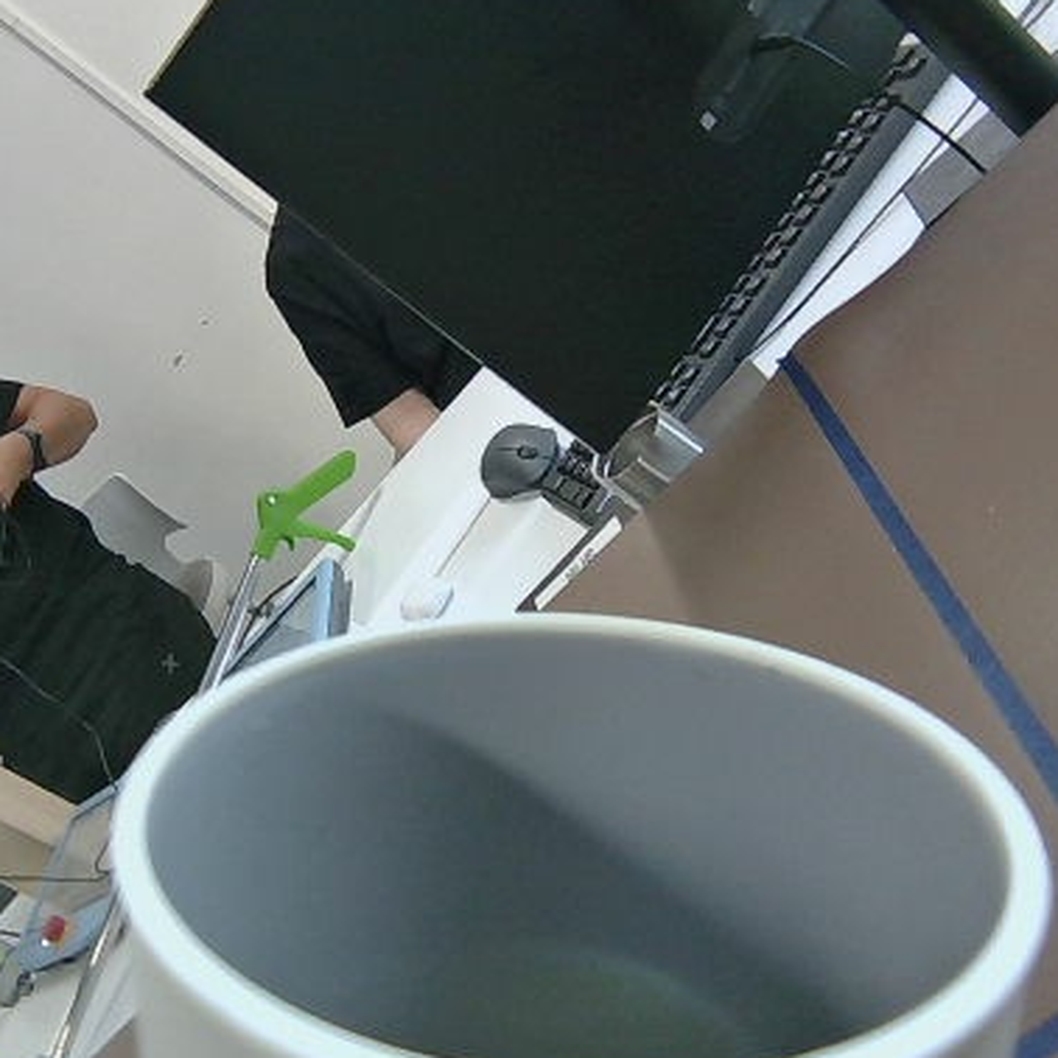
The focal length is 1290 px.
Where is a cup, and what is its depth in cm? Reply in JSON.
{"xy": [538, 916], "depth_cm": 15.6}
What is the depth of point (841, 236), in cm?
95.4
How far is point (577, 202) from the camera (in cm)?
69.6
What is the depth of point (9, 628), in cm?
186.7
